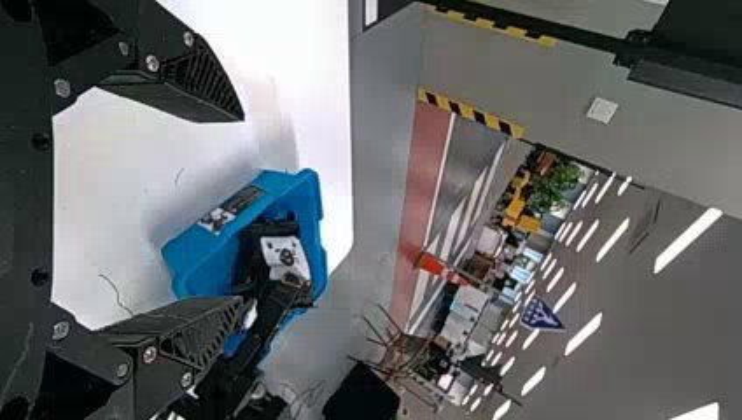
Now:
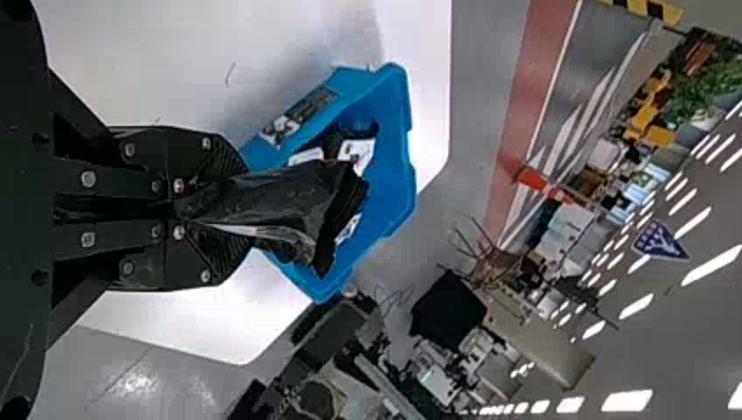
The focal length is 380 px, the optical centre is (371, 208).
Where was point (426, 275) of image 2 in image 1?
[336, 369]
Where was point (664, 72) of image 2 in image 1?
[524, 172]
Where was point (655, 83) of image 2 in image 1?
[519, 180]
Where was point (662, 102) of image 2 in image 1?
[527, 196]
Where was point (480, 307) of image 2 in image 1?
[393, 398]
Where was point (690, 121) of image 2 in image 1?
[549, 211]
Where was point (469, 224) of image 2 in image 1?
[377, 312]
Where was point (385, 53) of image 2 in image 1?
[301, 159]
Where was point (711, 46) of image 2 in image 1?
[552, 154]
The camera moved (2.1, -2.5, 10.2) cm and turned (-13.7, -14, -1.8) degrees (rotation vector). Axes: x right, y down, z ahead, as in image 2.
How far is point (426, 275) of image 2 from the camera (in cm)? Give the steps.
In image 1: (336, 369)
Lens distortion: small
With the camera's turn undone = (336, 369) rotated by (13.7, 14, 1.8) degrees = (426, 271)
Shift in y = 271 - 275 = -4 px, too small to triangulate
Estimated depth ≈ 446.0 cm
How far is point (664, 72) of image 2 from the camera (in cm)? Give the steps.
In image 1: (524, 172)
Lens distortion: small
With the camera's turn undone = (524, 172) rotated by (13.7, 14, 1.8) degrees = (663, 70)
Shift in y = 70 - 72 = -2 px, too small to triangulate
Estimated depth ≈ 812.2 cm
